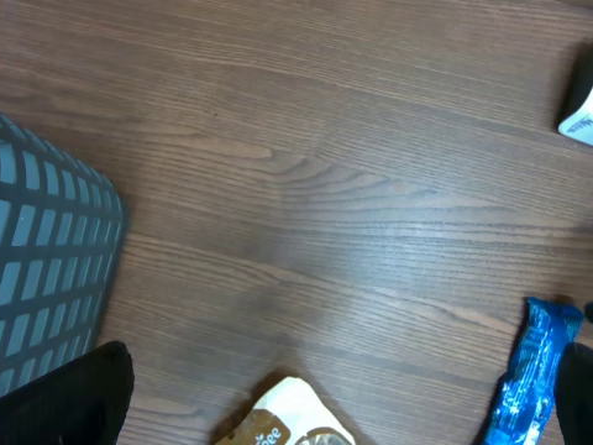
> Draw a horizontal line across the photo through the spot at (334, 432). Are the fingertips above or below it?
above
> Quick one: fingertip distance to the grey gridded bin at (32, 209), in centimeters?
24.1
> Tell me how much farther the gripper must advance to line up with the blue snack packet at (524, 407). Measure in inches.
8.9
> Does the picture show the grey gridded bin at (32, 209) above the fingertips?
yes
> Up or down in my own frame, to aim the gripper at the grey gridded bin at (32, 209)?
down
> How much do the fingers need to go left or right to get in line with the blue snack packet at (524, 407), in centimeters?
20.0 right
